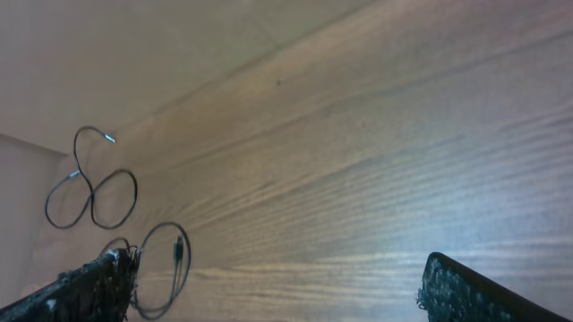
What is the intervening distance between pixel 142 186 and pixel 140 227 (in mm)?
93

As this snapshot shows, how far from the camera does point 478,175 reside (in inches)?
12.05

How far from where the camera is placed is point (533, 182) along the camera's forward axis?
0.280 meters

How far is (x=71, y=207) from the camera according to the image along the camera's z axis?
2.623 ft

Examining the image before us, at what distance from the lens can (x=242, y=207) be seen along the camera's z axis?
468mm

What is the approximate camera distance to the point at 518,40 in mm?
326

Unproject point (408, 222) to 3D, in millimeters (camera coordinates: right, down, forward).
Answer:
(142, 71, 328)

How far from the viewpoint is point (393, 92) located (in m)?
0.389

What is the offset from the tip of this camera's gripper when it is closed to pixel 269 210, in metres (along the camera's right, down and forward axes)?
(-0.022, 0.042, 0.343)

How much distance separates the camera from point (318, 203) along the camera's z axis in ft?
1.304

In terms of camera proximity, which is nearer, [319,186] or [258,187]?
[319,186]

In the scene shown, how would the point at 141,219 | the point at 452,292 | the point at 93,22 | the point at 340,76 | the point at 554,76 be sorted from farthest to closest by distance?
the point at 141,219, the point at 93,22, the point at 340,76, the point at 554,76, the point at 452,292

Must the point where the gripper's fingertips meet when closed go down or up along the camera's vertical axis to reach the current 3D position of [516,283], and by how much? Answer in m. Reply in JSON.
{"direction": "down", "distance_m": 0.079}

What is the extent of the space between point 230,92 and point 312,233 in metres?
0.334

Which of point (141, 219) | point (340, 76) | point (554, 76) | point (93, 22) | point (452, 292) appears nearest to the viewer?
point (452, 292)

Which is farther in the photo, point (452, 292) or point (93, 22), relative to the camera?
point (93, 22)

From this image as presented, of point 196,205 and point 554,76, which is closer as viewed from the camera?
point 554,76

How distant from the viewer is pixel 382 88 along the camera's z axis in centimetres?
40.0

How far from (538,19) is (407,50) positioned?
0.450 feet

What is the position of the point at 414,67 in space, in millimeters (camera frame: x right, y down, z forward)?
(174, -122, 384)

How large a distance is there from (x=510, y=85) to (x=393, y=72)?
13.4 centimetres

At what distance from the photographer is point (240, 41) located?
20.78 inches

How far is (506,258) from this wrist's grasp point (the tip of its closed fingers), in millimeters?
282

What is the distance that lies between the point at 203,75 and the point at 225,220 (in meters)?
0.313

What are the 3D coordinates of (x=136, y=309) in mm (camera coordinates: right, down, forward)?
(-270, 275, 526)

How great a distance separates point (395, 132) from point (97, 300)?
35.9 cm

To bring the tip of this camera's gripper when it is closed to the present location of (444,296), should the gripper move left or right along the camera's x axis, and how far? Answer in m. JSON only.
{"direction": "right", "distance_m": 0.047}
